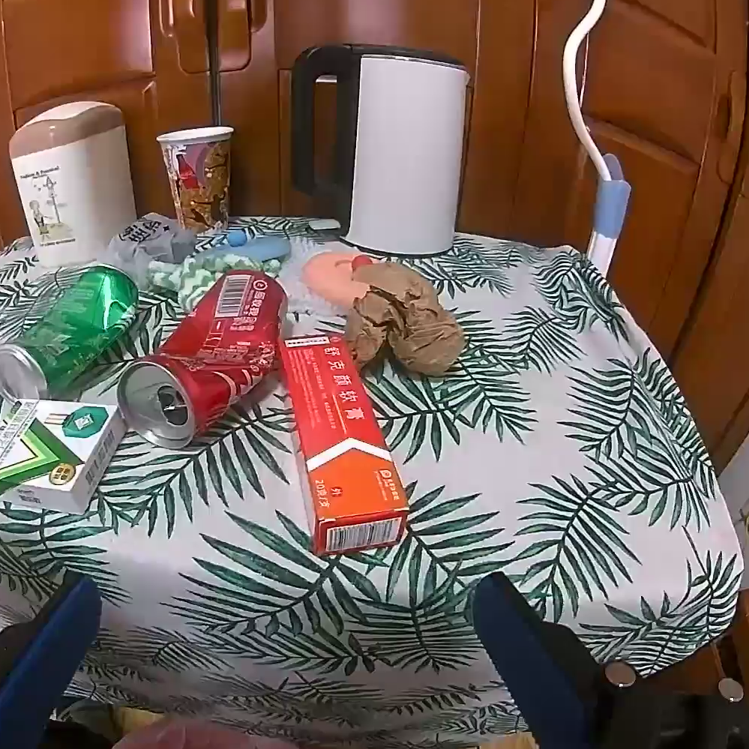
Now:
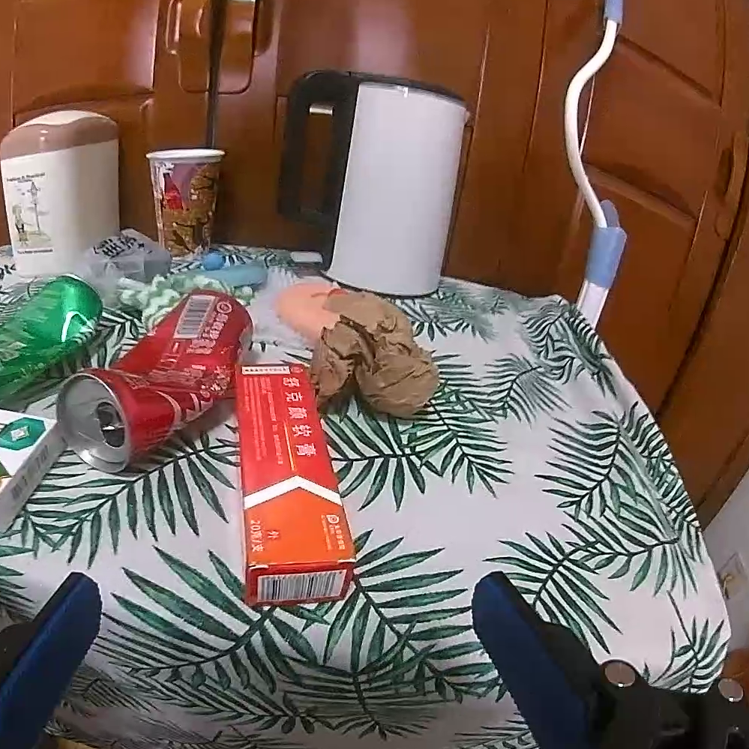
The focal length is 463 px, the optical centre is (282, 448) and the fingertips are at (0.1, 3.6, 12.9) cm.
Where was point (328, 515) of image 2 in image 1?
[381, 470]
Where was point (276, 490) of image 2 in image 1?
[333, 452]
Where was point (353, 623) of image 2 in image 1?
[408, 564]
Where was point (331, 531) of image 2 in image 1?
[386, 485]
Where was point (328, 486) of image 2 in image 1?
[377, 444]
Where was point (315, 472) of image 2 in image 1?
[365, 433]
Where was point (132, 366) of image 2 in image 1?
[179, 347]
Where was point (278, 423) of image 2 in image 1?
[326, 391]
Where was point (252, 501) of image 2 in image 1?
[314, 464]
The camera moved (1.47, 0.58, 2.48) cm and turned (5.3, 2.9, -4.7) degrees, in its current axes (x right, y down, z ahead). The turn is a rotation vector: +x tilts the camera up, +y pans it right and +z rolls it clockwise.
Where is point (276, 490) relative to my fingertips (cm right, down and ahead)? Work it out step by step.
Match in image 1: (333, 452)
Lens distortion: small
Without the rotation = (333, 452) rotated by (-5.3, -2.9, 4.7) degrees = (307, 498)
Disparity in x = 307 − 276 = 31 px
Pixels from centre = 307 − 282 = 25 px
Depth = (focal length × move right − pixels from centre × move ahead) ÷ disparity = (463 × 1.47 − 25 × 2.48) ÷ 31 = (680.61 − 62) ÷ 31 = 618.61 ÷ 31 = 20.0 cm
Right of the camera = (x − centre x) × depth ÷ focal length = (276 − 282) × 20.0 ÷ 463 = -0.3 cm
Down from the camera = (y − centre y) × depth ÷ focal length = (490 − 448) × 20.0 ÷ 463 = 1.8 cm
Offset = (right, down, depth) − fingertips = (-0.3, 1.8, 20.0) − (0.1, 3.6, 12.9) = (-0.4, -1.8, 7.1) cm
Would closing now pinch that exact spot? no
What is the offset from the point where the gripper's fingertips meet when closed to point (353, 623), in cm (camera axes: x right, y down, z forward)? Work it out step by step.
Match in image 1: (408, 564)
Lens distortion: too large to triangulate
Depth by eye ≈ 17.8 cm
Right of the camera ≈ 2.9 cm
Down from the camera ≈ 7.1 cm
Offset = (right, down, depth) − fingertips = (2.9, 7.1, 17.8) − (0.1, 3.6, 12.9) = (2.8, 3.5, 4.9) cm
Would closing now pinch that exact spot? no
